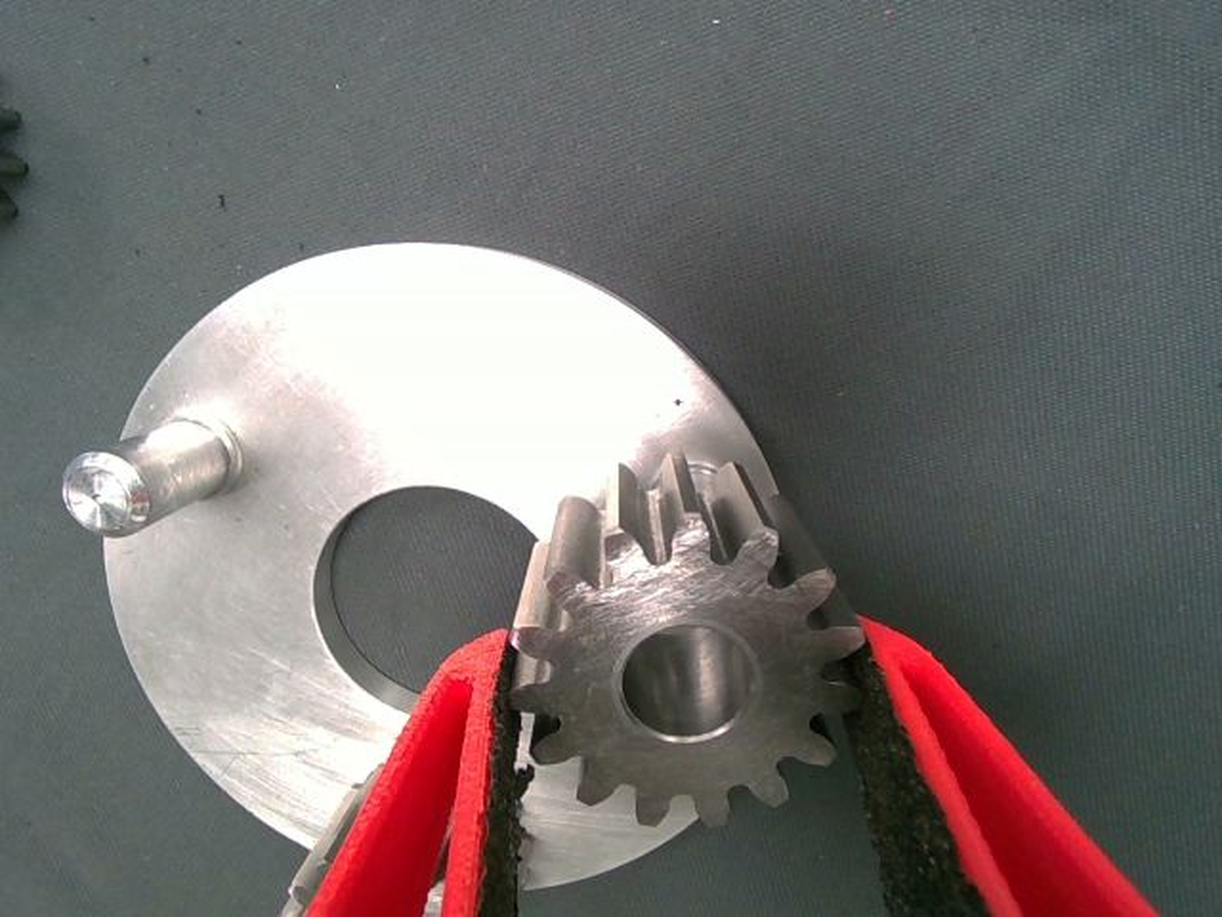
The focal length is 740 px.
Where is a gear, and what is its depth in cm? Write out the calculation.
Pixel: (676, 635)
Edges: (514, 636), (857, 646)
Apparent size = √((857 - 514)² + (646 - 636)²) = 343 px
Physical size ≈ 3.8 cm
Depth = focal length × physical size / apparent size = 740 × 3.8 / 343 = 8.2 cm
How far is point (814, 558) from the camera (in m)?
0.083
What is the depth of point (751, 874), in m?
0.162
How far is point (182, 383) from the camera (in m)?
0.135
